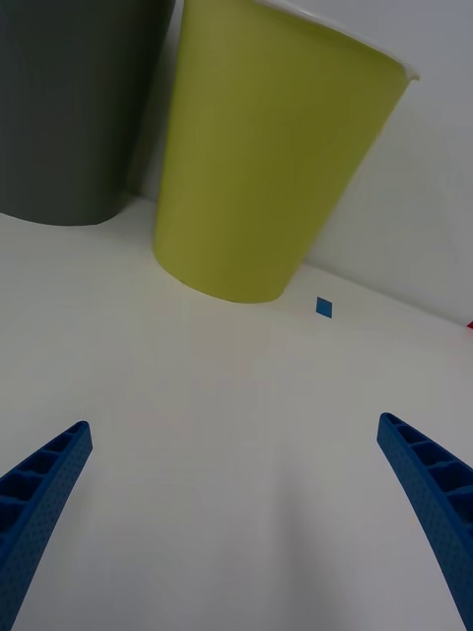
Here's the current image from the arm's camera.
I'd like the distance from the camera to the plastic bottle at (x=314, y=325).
I don't see a plastic bottle.

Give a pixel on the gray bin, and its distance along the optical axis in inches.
(x=69, y=109), 12.7 inches

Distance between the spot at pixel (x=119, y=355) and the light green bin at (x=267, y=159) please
About 7.3 inches, straight-line.

